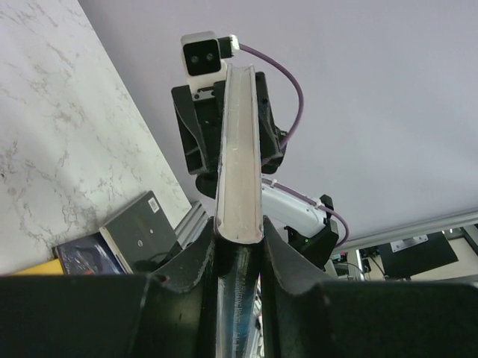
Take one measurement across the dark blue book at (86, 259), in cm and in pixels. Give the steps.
Physical span ≈ 9.4 cm
Opposite edges: (62, 268), (111, 252)
Span in the image = √((111 − 62)² + (268 − 252)²) = 52 px
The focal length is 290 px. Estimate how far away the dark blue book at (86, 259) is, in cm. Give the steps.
Depth = focal length × physical span / span in the image = 290 × 9.4 / 52 = 52.4 cm
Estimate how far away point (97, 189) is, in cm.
63.2
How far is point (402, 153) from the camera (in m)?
0.788
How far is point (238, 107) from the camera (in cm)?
15.2
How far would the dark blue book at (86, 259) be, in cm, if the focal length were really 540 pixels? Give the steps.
Depth = focal length × physical span / span in the image = 540 × 9.4 / 52 = 97.6 cm
